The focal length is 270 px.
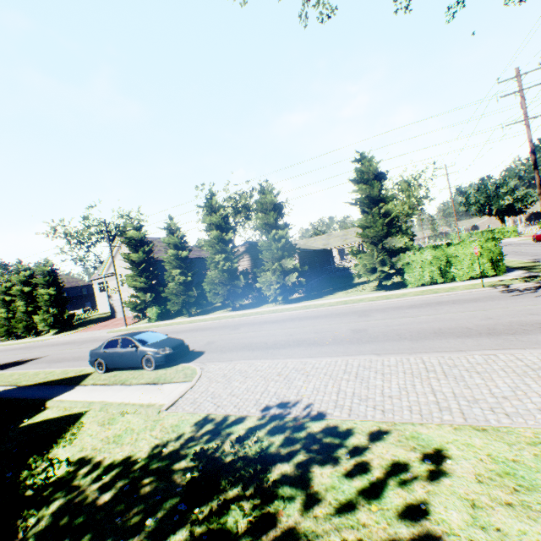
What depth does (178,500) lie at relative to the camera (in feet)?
14.7

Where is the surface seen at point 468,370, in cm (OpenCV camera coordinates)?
(487, 246, 664)

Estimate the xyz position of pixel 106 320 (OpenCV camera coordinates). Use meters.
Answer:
(-23.94, 7.36, 39.59)

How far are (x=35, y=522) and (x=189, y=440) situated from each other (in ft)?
9.08

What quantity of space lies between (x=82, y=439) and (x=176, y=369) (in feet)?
13.7

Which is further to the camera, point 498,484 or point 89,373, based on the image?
point 89,373

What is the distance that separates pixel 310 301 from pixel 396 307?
8854 millimetres

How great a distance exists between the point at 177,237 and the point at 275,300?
12.5 m

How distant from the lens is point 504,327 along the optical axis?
9.01 m

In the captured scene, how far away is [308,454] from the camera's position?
195 inches

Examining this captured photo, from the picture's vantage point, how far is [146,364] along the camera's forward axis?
11.7 m

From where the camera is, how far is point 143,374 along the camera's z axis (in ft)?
37.6

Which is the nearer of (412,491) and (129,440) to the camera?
(412,491)

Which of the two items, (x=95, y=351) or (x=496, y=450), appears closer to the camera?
(x=496, y=450)

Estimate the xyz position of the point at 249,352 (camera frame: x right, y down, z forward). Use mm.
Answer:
(-899, 3578, 11742)

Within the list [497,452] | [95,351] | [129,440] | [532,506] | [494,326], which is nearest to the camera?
[532,506]

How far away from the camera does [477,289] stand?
1493cm

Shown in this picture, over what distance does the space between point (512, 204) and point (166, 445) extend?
7497 centimetres

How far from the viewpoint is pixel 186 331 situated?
20094 mm

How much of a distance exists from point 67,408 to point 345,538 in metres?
10.3

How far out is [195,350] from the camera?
14117mm

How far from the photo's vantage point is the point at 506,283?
1489 cm

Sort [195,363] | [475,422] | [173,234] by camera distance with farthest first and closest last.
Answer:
[173,234] → [195,363] → [475,422]
